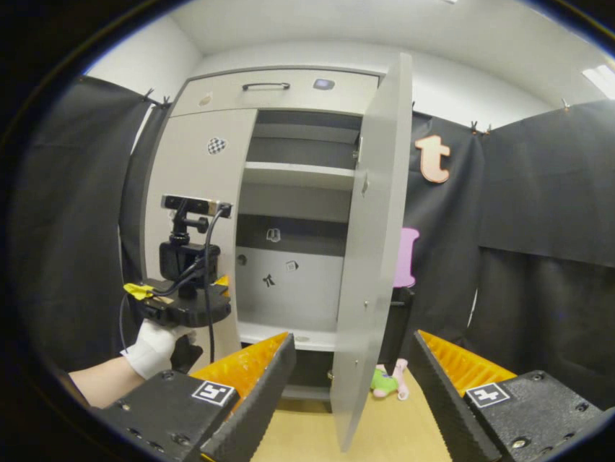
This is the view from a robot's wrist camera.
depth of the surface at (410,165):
96.1 cm.
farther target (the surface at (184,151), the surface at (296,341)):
The surface at (296,341).
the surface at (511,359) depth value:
58.2 cm.
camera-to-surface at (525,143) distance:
64.7 cm.
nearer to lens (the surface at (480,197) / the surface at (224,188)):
The surface at (224,188).
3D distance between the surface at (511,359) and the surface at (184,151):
148.5 cm.
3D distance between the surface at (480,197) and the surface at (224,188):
115.9 cm.
